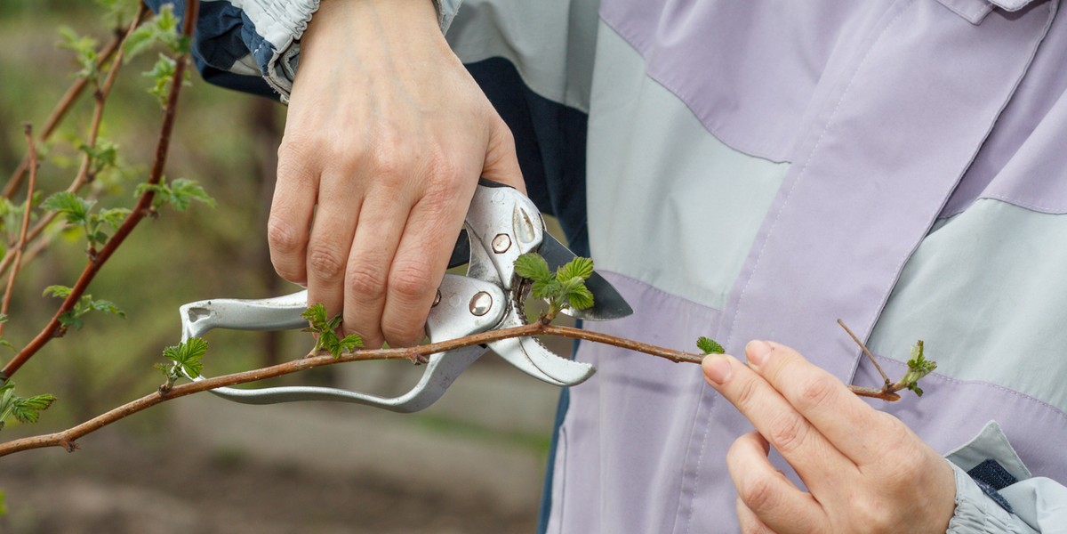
Please report the distance between the lens and the young sprouting leaf @ x=176, y=193.
Options: 30.1 cm | 63.2 cm
Answer: 63.2 cm
What's the depth to the pruning shears @ x=449, y=311?
Options: 31.2 cm | 60.8 cm | 118.6 cm
Answer: 60.8 cm
If you stretched a string from the pruning shears @ x=449, y=311 straight to the shears handle @ x=295, y=303, how long would it be?
Options: 4.5 cm | 2.8 cm | 7.1 cm
Answer: 7.1 cm
What's the depth of the metal blade of shears @ x=594, y=285 in this frame?
Options: 19.2 cm | 33.7 cm | 59.1 cm
Answer: 59.1 cm
Along the viewing direction, how far away is the shears handle @ x=295, y=303?
Options: 292.4 cm | 175.1 cm | 104.8 cm | 62.7 cm
Answer: 62.7 cm
What's the range from the camera to point x=857, y=443?
Options: 114.1 cm | 24.1 cm | 52.4 cm | 11.0 cm
Answer: 52.4 cm
Point x=1030, y=218 is how far from the camera?
Options: 186.3 cm | 103.9 cm | 57.9 cm
Answer: 57.9 cm
Depth reading at point x=485, y=218?
Options: 60.1 cm | 28.3 cm | 13.3 cm
Answer: 60.1 cm
